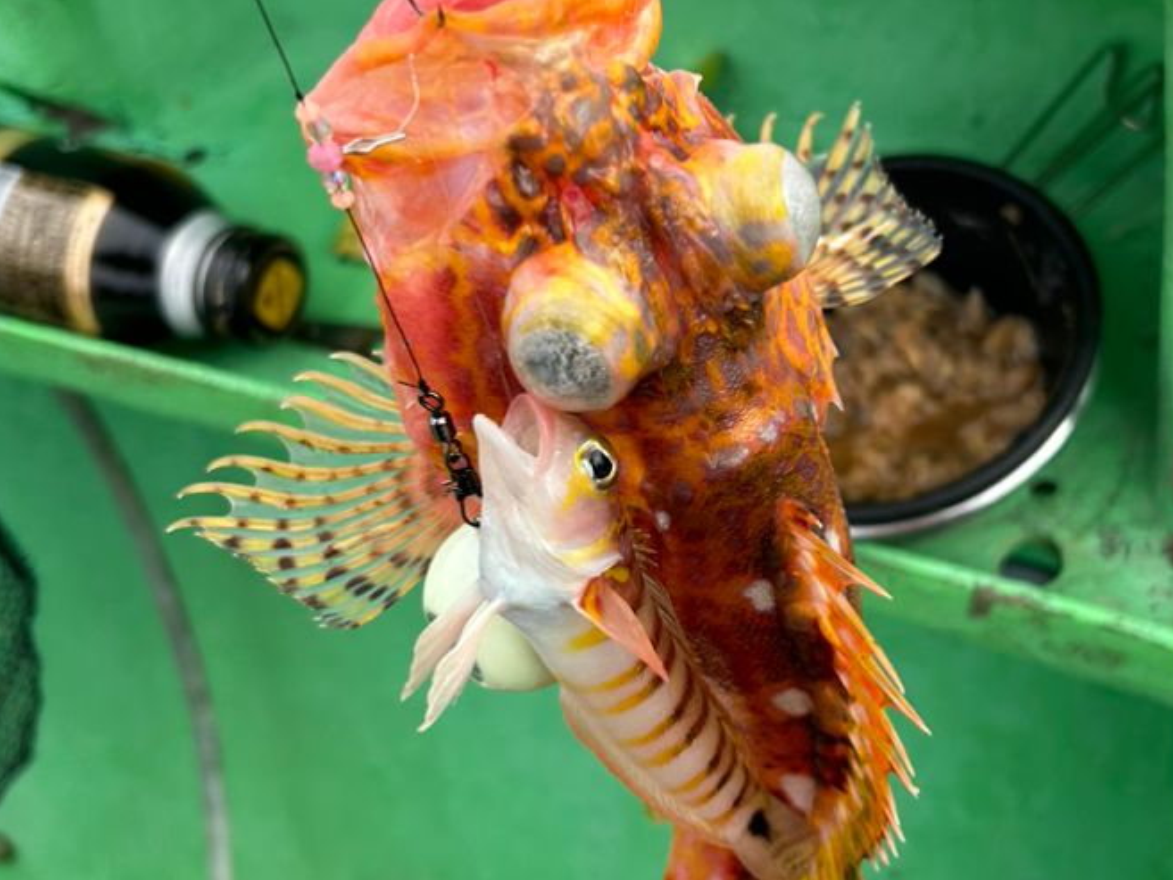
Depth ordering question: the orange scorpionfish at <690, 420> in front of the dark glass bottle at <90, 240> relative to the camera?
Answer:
Yep.
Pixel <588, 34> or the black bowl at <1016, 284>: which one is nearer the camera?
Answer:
Pixel <588, 34>.
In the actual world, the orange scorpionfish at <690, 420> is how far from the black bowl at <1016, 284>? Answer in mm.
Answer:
About 275 millimeters.
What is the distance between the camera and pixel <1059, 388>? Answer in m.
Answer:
About 0.760 meters.
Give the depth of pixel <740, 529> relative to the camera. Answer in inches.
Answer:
About 22.0 inches.
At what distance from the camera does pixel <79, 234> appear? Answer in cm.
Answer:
About 82.4 centimeters.
